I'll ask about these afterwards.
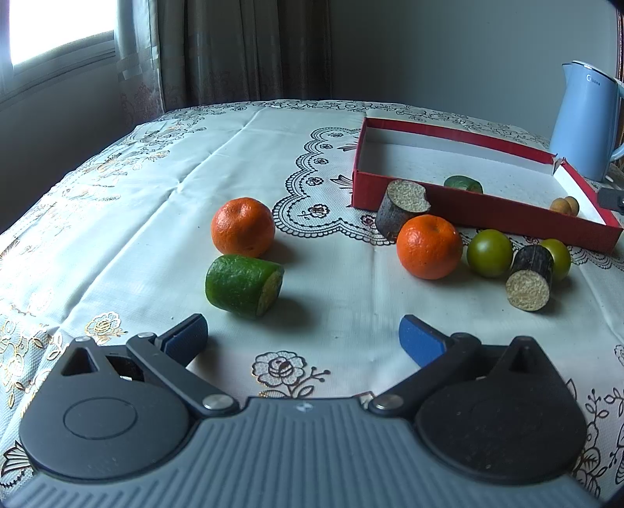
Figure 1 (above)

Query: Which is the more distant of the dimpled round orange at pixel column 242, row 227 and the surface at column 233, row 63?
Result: The surface at column 233, row 63
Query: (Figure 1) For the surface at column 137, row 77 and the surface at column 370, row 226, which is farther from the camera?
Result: The surface at column 137, row 77
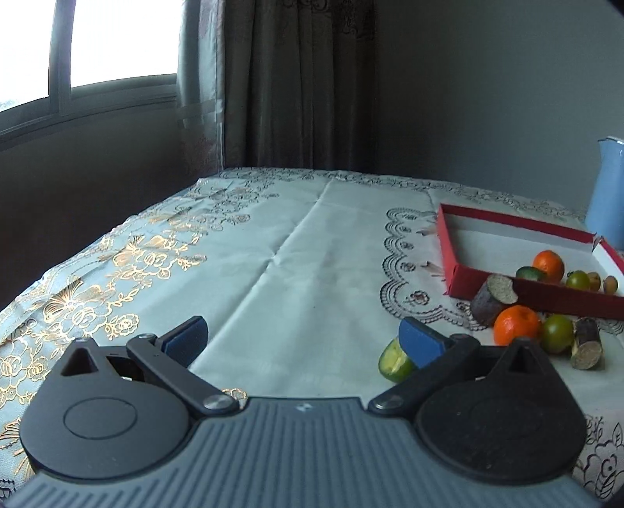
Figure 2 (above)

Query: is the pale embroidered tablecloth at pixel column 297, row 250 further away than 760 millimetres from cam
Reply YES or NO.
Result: NO
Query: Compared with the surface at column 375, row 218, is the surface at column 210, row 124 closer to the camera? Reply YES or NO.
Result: NO
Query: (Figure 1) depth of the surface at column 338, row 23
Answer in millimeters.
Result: About 1003 millimetres
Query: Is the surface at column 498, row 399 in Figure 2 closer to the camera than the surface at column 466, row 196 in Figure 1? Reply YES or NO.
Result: YES
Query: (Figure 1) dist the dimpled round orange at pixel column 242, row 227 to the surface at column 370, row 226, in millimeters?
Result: About 104 millimetres
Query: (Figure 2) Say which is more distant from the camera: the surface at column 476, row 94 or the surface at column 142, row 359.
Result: The surface at column 476, row 94
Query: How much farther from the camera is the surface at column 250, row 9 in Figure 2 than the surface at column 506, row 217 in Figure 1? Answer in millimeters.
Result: 386 millimetres
